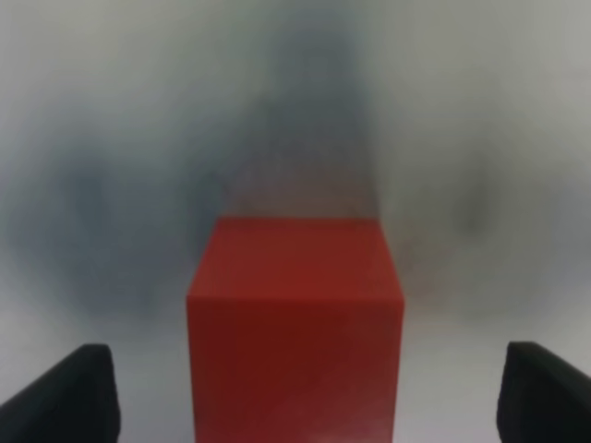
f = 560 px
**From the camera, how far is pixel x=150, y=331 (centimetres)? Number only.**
16.1

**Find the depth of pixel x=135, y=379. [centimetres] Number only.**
16.7

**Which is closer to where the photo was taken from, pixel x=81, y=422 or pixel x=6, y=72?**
pixel x=81, y=422

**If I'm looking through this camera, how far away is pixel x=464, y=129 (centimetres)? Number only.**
13.7

